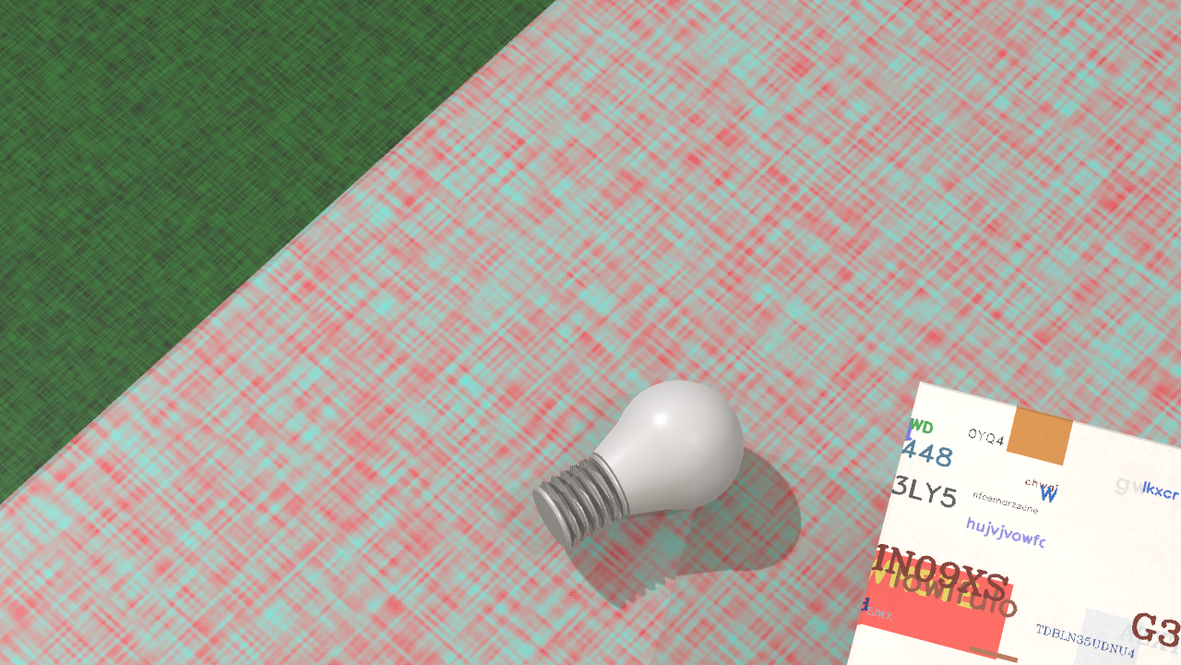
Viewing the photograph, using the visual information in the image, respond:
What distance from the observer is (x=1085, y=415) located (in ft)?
2.09

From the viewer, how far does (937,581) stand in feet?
1.78

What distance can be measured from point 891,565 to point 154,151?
3.577ft

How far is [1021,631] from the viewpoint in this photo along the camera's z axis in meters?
0.54

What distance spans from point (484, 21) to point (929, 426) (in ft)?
3.59

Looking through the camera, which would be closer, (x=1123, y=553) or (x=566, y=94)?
(x=1123, y=553)

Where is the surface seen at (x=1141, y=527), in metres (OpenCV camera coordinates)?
(0.096, 0.034, 0.548)

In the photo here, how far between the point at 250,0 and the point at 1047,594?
114.1cm

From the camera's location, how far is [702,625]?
0.61 m

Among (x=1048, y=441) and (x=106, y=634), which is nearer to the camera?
(x=1048, y=441)

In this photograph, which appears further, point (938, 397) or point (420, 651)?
point (420, 651)

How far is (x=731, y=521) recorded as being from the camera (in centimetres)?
62.5

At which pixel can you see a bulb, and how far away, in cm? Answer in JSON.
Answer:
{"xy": [648, 462], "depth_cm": 60.7}

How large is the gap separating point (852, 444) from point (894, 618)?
9.7cm

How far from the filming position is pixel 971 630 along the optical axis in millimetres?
539

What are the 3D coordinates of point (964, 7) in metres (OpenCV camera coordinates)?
(0.081, -0.070, 0.679)

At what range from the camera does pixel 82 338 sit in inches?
60.78

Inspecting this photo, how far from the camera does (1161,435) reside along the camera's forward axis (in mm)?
635
